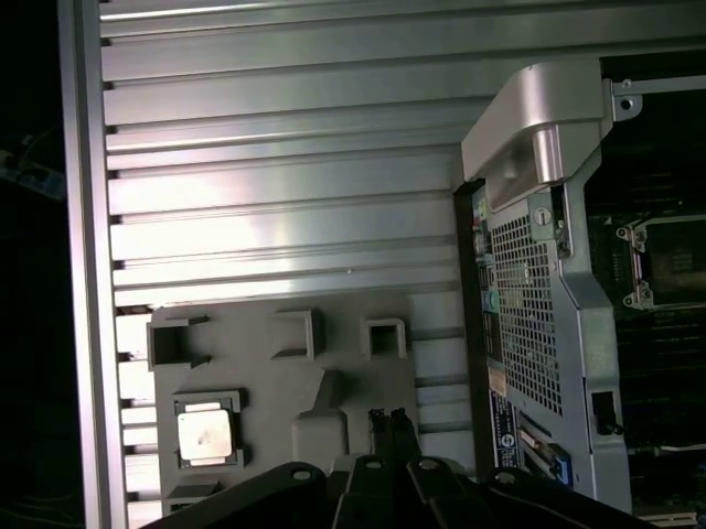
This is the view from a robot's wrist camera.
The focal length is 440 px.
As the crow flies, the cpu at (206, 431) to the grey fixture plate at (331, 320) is 13.4 cm.
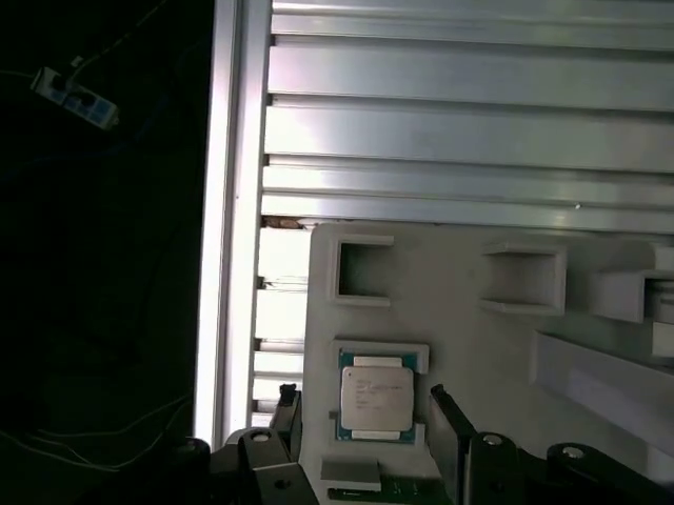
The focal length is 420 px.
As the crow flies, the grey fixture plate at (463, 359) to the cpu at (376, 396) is 6.0 cm.
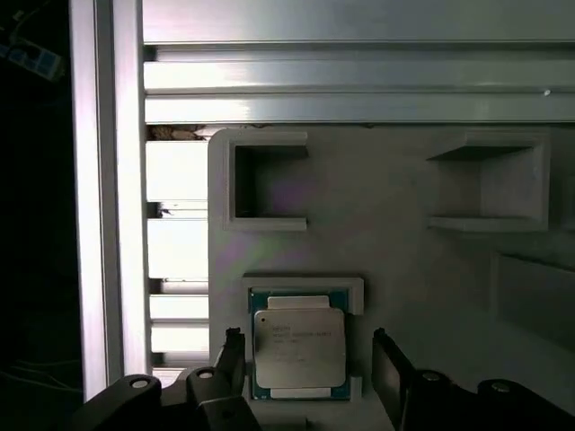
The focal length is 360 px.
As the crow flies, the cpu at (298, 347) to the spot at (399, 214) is 8.0 cm.
